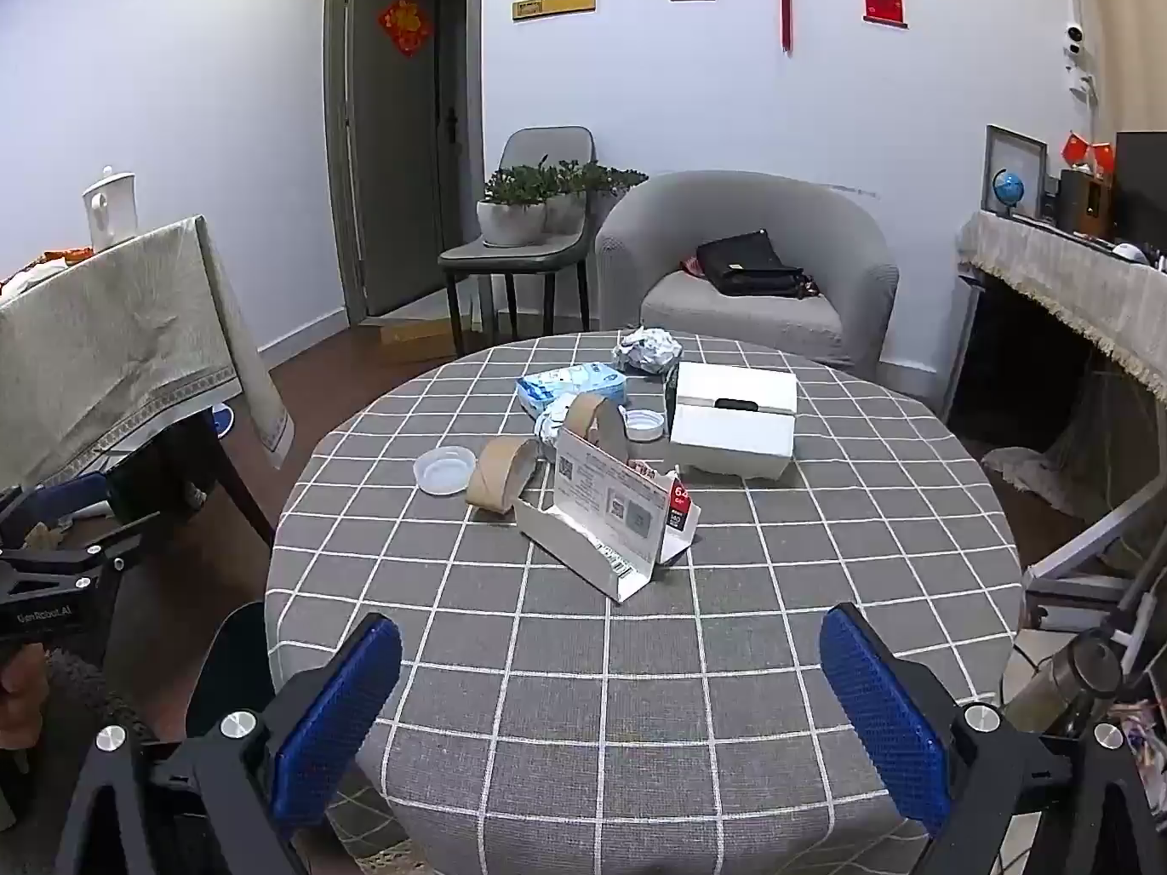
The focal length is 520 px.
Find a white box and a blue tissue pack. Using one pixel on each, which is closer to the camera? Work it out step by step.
White box: pixel (735, 414), depth ~ 30.7 cm
Blue tissue pack: pixel (535, 391), depth ~ 38.8 cm
Compare the depths: 30.7 < 38.8
Closer to the camera: white box
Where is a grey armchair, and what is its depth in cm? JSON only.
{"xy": [820, 230], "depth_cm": 130.1}
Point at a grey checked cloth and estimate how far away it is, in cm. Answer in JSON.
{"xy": [592, 768], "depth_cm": 16.5}
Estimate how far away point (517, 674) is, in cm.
20.2
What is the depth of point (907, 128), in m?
1.205
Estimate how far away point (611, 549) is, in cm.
26.3
